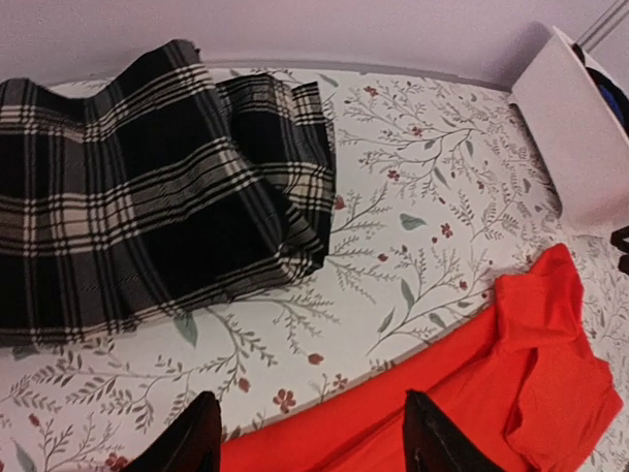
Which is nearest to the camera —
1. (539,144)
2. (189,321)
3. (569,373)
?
(189,321)

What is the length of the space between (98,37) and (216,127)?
0.623 feet

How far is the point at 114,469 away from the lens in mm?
171

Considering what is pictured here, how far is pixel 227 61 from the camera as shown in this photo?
13.66 inches

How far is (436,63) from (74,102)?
1.609 feet

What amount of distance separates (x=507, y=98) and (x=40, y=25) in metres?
0.71

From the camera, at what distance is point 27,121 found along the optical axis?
17.3 cm

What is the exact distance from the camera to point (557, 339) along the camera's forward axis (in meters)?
0.33

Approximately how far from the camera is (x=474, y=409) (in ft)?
0.91

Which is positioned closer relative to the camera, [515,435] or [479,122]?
[515,435]

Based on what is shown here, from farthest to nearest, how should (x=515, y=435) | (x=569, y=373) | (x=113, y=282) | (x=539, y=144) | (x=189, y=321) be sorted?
(x=539, y=144) > (x=569, y=373) > (x=515, y=435) > (x=189, y=321) > (x=113, y=282)

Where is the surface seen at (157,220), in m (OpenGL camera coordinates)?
(-0.092, 0.009, -0.193)

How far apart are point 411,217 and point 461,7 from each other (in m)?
0.31

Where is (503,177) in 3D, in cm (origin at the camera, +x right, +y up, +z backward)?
(26.4, 8.1, -44.0)

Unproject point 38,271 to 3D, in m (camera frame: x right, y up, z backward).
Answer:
(-0.164, -0.022, -0.165)

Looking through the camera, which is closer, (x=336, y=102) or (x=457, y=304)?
(x=457, y=304)

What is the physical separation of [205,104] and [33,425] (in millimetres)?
252

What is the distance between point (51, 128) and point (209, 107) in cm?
11.3

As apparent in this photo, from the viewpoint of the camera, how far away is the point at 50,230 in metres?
0.17

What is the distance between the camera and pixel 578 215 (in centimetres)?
42.0

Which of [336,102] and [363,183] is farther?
[336,102]

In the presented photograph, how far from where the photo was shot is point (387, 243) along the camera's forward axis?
0.32 metres

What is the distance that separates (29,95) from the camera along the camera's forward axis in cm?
17.7
